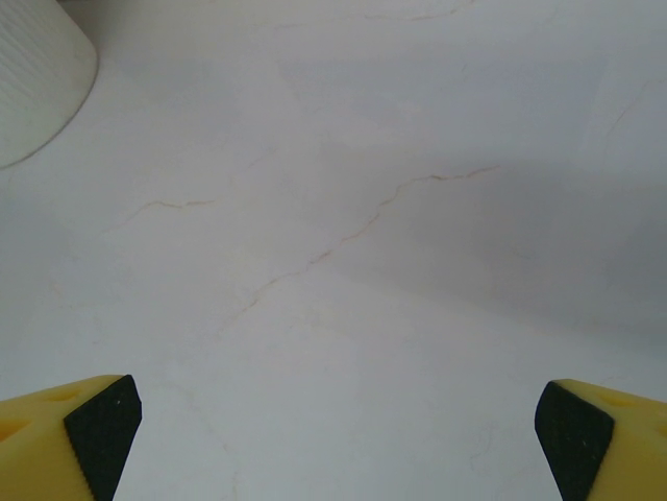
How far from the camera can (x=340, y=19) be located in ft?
1.312

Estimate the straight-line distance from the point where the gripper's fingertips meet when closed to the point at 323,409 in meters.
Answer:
0.174

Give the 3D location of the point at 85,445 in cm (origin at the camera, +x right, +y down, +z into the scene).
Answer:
(-4.6, 3.6, 7.6)

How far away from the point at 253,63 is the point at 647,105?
1.104 feet

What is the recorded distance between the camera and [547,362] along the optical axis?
22.8 cm

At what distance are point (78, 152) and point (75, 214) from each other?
0.085 m

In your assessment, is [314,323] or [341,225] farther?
[341,225]

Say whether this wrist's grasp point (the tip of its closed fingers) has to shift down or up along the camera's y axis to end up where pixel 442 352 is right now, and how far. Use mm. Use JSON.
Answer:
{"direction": "down", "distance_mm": 28}

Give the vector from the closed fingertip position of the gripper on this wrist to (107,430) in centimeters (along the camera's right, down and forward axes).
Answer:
(-4.7, 0.3, -1.1)

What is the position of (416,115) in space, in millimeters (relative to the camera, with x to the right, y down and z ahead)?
(68, -107, 325)

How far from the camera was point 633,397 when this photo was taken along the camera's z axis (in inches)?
3.20

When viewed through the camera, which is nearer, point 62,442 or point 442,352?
point 62,442

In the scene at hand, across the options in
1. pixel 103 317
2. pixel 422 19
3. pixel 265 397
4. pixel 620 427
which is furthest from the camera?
pixel 422 19

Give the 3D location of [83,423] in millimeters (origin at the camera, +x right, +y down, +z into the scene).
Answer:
(-46, 32, 75)

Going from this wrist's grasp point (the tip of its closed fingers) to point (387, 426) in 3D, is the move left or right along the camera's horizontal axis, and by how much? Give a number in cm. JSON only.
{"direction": "right", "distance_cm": 3.1}

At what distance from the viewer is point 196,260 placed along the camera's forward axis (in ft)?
1.094

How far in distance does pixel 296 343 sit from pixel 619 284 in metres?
0.199

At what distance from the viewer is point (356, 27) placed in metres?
0.388

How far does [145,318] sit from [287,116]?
21.0cm

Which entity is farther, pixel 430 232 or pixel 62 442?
pixel 430 232

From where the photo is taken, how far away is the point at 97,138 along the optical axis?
0.445 metres

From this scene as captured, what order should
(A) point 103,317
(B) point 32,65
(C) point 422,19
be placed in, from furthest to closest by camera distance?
(B) point 32,65, (C) point 422,19, (A) point 103,317

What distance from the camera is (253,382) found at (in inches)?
10.88

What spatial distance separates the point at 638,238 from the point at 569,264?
0.041 metres

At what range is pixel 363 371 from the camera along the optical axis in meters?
0.257

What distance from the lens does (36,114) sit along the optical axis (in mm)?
439

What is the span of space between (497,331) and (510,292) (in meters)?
0.025
